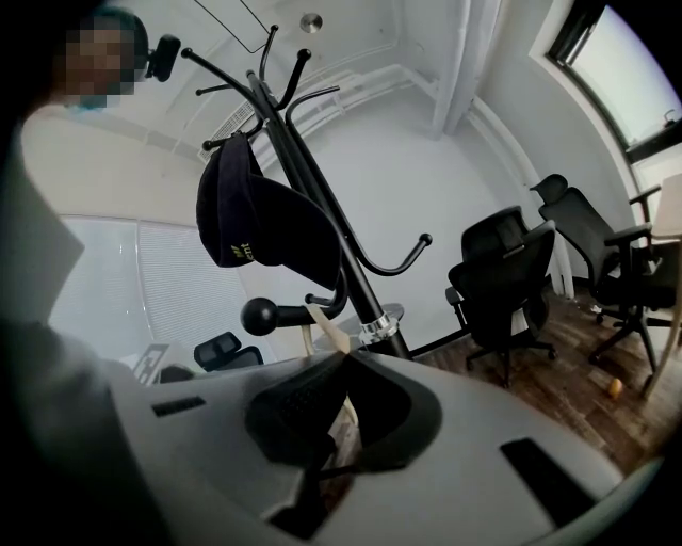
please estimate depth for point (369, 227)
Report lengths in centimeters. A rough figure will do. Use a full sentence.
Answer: The distance from the camera to point (369, 227) is 154 cm.
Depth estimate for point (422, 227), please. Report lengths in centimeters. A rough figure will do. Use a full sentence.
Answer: From where the picture was taken, point (422, 227) is about 140 cm away.
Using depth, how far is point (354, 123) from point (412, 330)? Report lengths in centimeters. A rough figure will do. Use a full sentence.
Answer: distance from point (354, 123) to point (412, 330) is roughly 243 cm
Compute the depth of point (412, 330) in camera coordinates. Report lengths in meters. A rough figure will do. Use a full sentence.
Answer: The camera sees point (412, 330) at a depth of 1.45 m.
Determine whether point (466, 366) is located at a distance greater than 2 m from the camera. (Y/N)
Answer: N
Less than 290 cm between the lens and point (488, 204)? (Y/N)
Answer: Y
